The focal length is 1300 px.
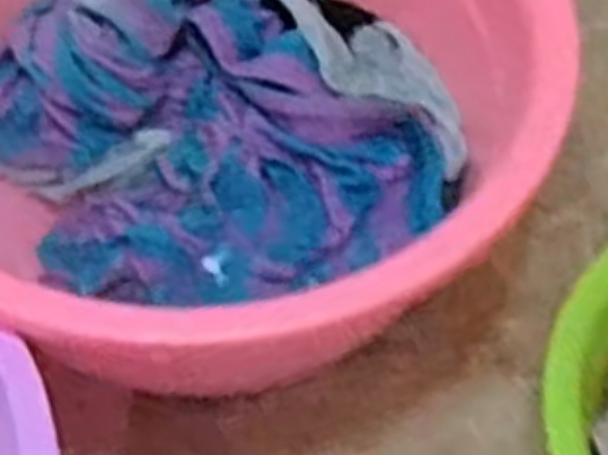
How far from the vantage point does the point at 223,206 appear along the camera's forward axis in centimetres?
89.4

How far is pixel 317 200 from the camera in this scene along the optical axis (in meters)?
0.902

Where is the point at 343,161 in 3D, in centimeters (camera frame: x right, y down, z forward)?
(2.7, -4.7, 91.4)

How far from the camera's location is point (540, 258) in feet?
3.060

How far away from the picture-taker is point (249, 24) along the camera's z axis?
3.123ft

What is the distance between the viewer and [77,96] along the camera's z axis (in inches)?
36.04

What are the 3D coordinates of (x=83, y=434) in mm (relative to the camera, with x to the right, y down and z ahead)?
(-151, 141, 882)

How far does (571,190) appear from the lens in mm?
961

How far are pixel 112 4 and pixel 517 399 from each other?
15.05 inches

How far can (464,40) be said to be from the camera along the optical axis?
936mm

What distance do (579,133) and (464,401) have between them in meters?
0.245

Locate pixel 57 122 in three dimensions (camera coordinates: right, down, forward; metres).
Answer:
(-0.176, -0.076, 0.919)

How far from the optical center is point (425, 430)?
33.85 inches

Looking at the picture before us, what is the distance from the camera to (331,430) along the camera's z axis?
0.876 metres
